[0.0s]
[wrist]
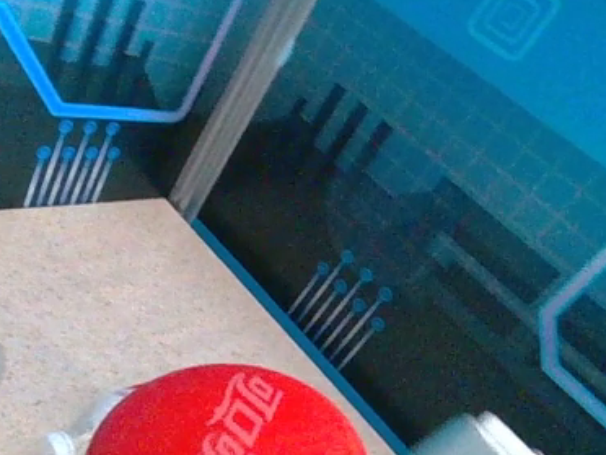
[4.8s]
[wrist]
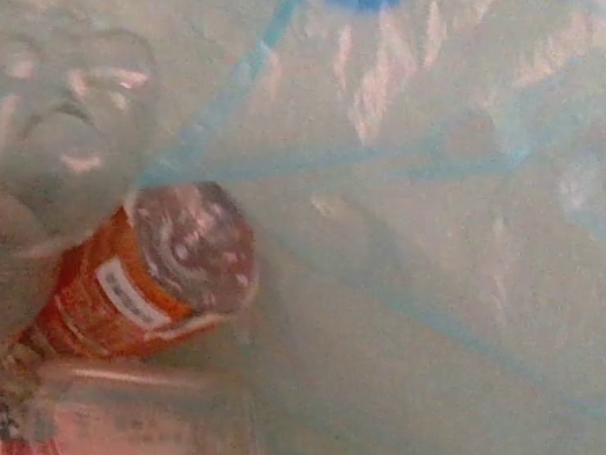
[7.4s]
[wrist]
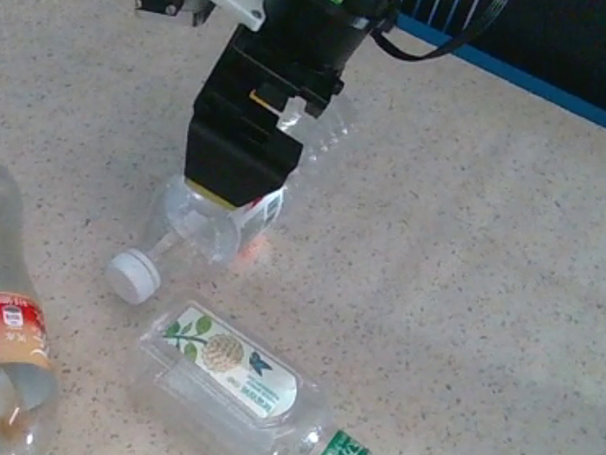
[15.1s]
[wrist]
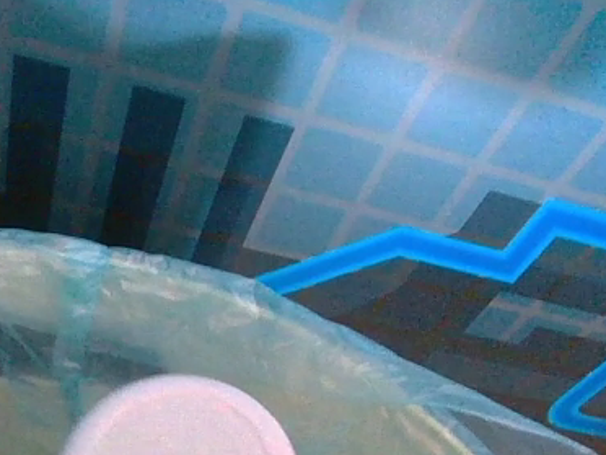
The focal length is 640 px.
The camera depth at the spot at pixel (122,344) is 171mm.
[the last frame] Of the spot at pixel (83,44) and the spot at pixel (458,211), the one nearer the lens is the spot at pixel (83,44).
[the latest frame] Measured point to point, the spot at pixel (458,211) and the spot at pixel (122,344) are 167mm apart.
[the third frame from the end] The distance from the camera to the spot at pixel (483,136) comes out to 173mm.
